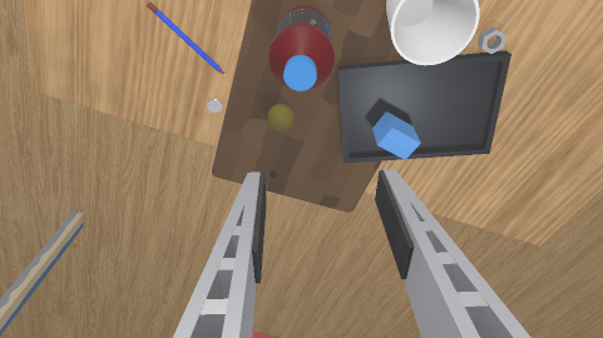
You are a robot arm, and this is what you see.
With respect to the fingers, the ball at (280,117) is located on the left.
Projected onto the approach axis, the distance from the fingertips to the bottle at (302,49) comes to 23 centimetres.
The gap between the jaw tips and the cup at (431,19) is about 35 centimetres.
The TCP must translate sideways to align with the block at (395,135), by 13 centimetres right.
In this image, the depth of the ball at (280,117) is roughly 45 centimetres.
